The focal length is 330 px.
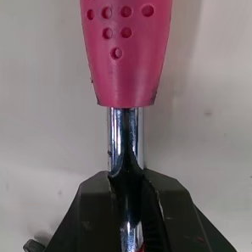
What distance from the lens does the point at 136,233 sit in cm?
9.6

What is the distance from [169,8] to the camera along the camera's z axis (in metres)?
0.080

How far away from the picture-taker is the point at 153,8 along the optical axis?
0.078m

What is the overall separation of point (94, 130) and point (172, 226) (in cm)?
4.3

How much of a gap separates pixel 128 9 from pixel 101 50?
1.1cm

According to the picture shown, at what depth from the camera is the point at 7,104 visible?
10.2cm

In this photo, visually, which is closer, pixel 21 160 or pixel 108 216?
pixel 108 216

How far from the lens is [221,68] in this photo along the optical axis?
0.305 feet

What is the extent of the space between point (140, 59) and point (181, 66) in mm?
19

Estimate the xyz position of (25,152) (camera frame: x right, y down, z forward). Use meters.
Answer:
(-0.033, 0.009, 0.106)

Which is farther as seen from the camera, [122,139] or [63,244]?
[122,139]

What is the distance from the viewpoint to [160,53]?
0.081 metres

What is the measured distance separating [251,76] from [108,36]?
0.041 m

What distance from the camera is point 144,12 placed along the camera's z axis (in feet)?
0.254

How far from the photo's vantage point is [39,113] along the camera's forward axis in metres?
0.102

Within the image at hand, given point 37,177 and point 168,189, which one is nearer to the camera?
point 168,189

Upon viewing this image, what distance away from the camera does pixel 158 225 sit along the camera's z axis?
0.070m

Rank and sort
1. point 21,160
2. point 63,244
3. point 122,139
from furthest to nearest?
point 21,160, point 122,139, point 63,244

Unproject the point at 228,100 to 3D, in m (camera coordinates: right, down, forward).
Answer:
(0.028, -0.007, 0.095)

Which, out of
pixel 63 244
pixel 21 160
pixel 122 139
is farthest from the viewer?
pixel 21 160

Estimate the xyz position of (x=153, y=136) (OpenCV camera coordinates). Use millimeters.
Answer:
(8, 3, 100)

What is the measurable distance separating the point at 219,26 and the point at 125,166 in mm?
44
